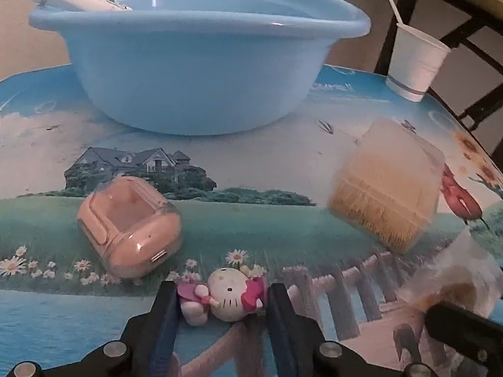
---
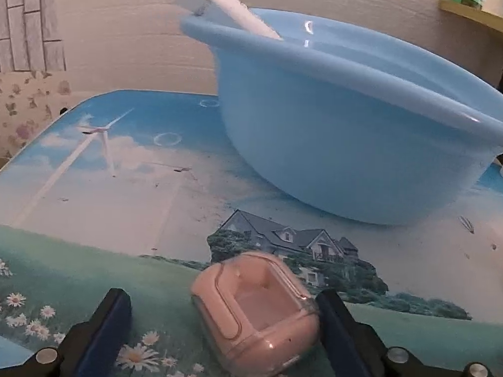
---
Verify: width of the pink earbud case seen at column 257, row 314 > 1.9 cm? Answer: Yes
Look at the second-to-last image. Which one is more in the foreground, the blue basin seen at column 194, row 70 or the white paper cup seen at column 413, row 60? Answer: The blue basin
